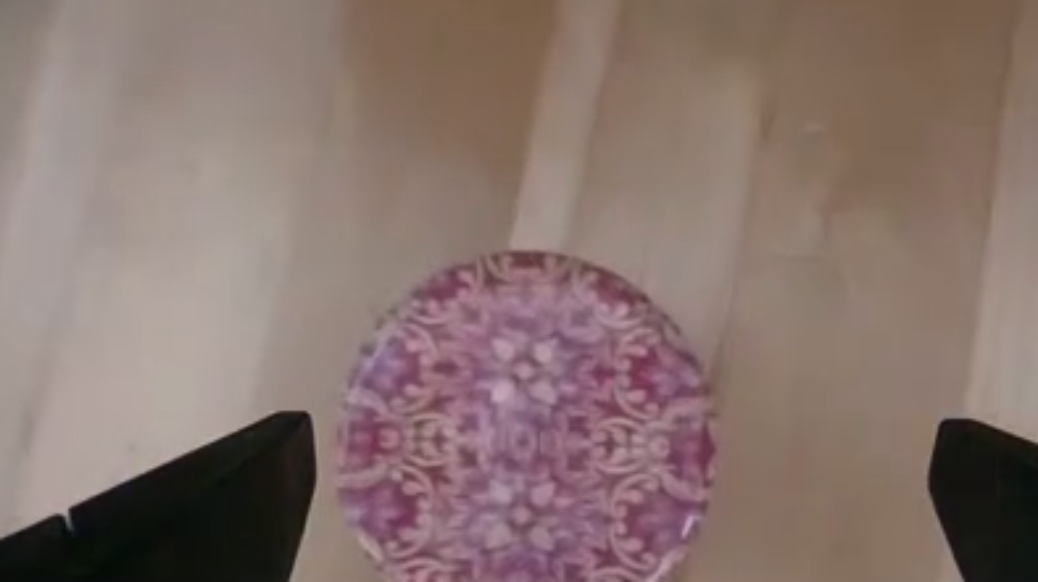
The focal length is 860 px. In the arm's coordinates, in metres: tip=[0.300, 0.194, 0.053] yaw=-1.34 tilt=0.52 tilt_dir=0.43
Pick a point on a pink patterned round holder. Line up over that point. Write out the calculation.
Pink patterned round holder: pixel (528, 409)
Where the gripper would land: (622, 451)
Offset right in the image ≈ -0.015 m
Offset up in the image ≈ 0.007 m
Image right, in the arm's axes = (cos(yaw), sin(yaw)) = (cos(-1.34), sin(-1.34)) = (0.229, -0.973)
Image up, in the arm's axes = (-sin(yaw), cos(yaw)) = (0.973, 0.229)
Move = offset right * image right + offset up * image up = -0.015 * (0.229, -0.973) + 0.007 * (0.973, 0.229) = (0.003, 0.016) m
Target = tip + move = (0.300, 0.194) + (0.003, 0.016) = (0.303, 0.210) m
Length of the move = sqrt(0.003^2 + 0.016^2) = 0.016 m
Already lined up (within 0.02 m)? 0.016 < 0.02, so yes
